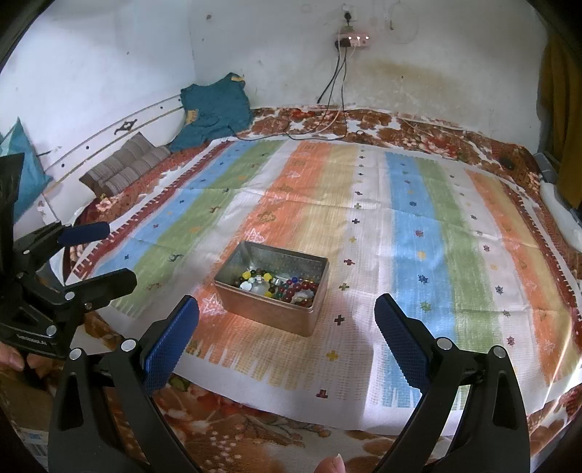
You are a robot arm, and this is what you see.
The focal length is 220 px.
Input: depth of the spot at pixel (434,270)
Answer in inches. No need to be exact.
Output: 14
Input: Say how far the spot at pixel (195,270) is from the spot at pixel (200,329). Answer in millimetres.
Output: 121
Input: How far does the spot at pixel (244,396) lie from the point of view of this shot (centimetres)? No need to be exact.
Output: 21
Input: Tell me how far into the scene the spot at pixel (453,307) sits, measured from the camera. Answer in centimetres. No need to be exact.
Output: 28
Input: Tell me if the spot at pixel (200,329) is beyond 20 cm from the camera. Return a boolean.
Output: True
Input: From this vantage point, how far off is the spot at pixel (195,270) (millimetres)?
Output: 375
